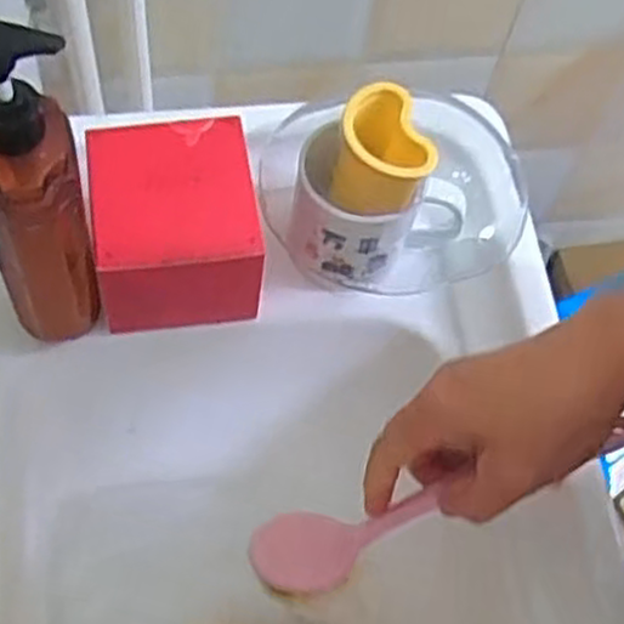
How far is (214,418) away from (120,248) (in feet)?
0.531

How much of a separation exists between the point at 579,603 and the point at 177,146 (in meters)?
0.362

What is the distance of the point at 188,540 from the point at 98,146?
0.906ft

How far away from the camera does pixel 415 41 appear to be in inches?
36.61

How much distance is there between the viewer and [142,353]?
587 millimetres

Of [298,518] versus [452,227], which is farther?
[452,227]

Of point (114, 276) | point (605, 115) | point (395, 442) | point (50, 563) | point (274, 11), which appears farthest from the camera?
point (605, 115)

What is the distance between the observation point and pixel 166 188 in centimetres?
52.3

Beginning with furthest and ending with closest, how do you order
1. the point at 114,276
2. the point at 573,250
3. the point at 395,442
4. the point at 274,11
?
the point at 573,250 → the point at 274,11 → the point at 114,276 → the point at 395,442

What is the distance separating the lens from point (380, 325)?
58.4 cm

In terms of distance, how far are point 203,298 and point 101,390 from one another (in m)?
0.108

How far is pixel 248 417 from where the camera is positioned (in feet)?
2.002

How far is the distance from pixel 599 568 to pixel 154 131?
37.3 centimetres

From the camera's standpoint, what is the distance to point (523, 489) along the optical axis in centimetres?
41.3

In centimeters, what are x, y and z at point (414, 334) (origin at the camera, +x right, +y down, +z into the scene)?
(6.6, 1.6, 58.5)

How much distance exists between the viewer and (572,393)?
1.320ft

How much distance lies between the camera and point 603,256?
4.277 ft

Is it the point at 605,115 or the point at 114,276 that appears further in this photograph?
the point at 605,115

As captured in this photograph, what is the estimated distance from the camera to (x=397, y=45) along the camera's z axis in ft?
3.057

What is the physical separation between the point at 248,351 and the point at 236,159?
0.420ft

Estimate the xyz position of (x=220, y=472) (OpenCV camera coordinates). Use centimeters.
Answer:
(-6.5, 11.4, 61.6)

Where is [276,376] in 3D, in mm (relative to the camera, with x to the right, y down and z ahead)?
(-25, 45, 602)

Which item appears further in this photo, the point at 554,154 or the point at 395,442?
the point at 554,154
